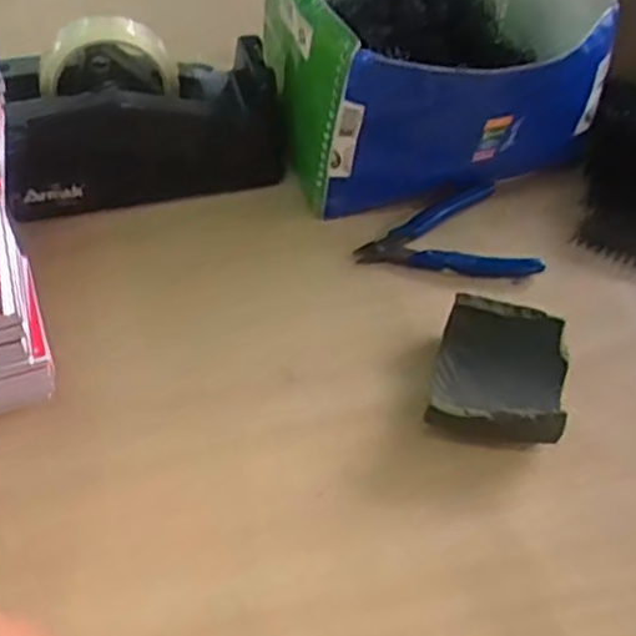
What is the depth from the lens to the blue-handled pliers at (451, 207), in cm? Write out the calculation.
Edge pixels: (355, 259), (541, 261)
True size across the view: about 13.1 cm
Apparent size = sqrt((541 - 355)^2 + (261 - 259)^2) = 186 px
Focal length: about 800 px
Distance from the camera = focal length * true size / apparent size = 800 * 13.1 / 186 = 56.3 cm
